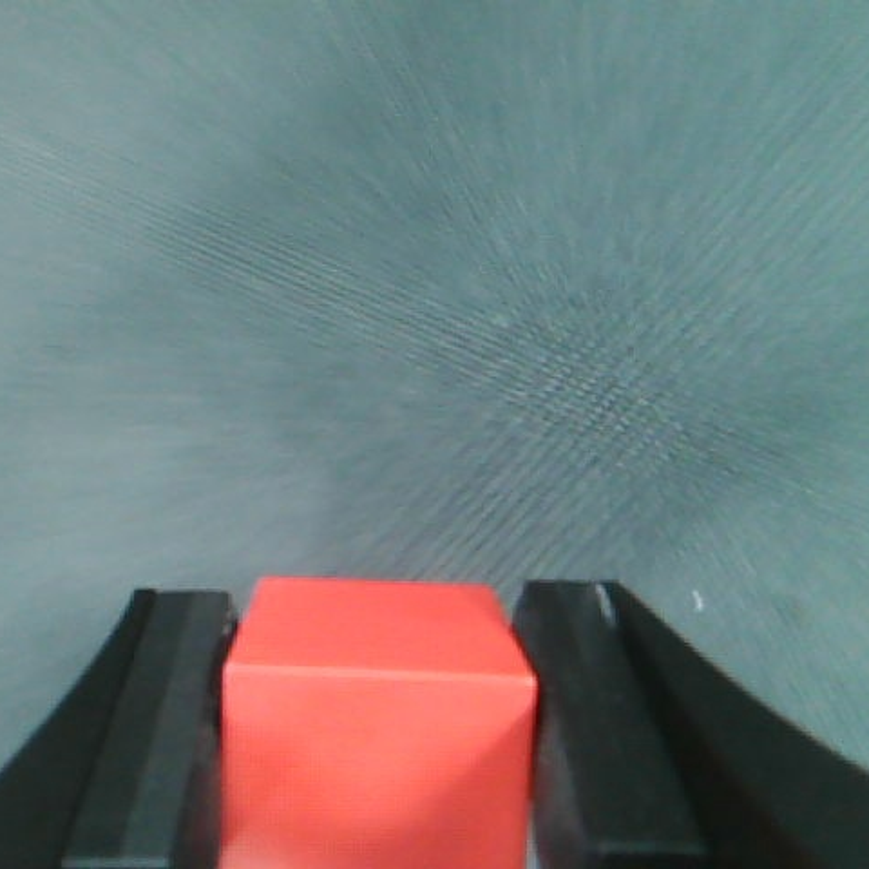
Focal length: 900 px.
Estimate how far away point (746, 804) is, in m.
0.07
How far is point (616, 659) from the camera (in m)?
0.10
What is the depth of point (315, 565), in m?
0.14
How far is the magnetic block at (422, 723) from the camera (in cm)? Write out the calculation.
True span ≈ 3.3 cm
Endpoints: (223, 722), (532, 725)
Span in pixels = √((532 - 223)² + (725 - 722)²) = 309 px
Depth = focal length × true span / span in pixels = 900 × 3.3 / 309 = 9.6 cm
